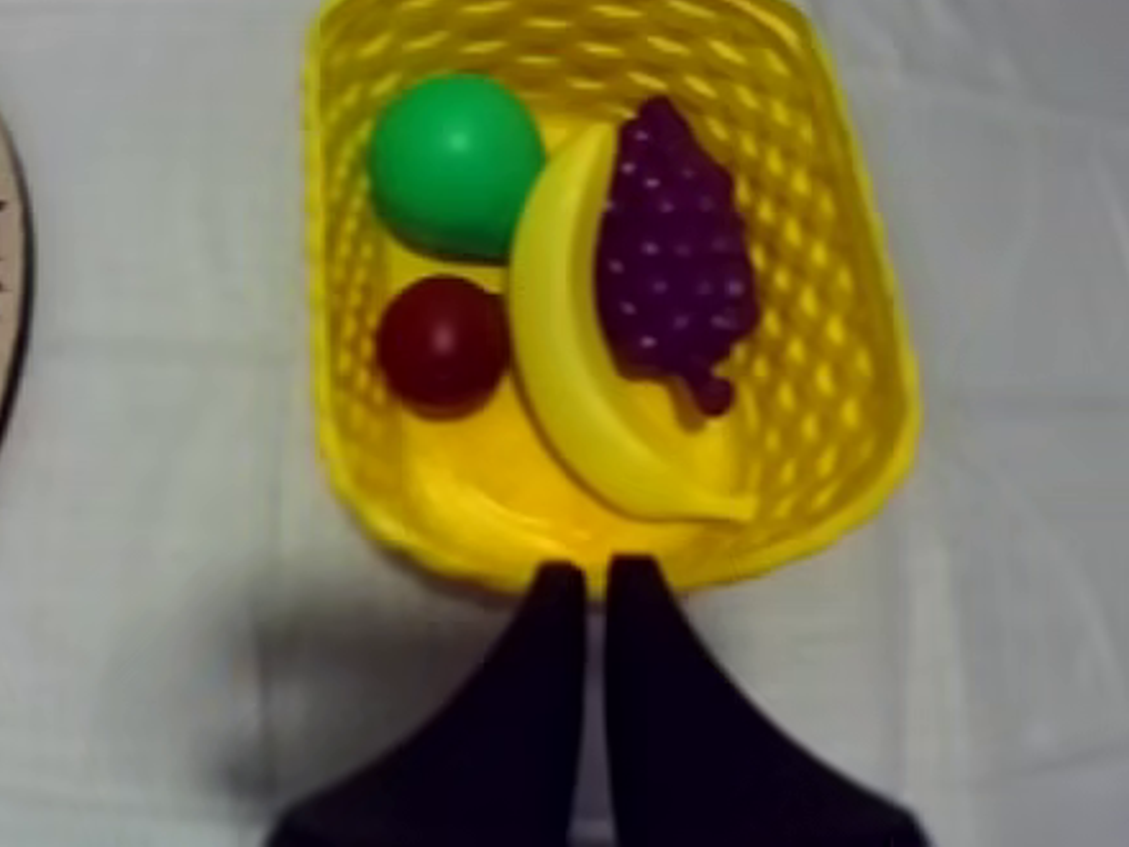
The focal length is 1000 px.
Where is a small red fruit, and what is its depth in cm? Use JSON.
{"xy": [446, 341], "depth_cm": 32.3}
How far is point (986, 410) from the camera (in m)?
0.413
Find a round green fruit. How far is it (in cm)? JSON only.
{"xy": [459, 165], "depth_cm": 33.2}
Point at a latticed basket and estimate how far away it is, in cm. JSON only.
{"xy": [876, 397], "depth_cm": 31.2}
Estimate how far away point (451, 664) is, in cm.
33.2
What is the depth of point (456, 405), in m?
0.331
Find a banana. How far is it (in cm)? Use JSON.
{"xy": [579, 372], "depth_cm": 33.6}
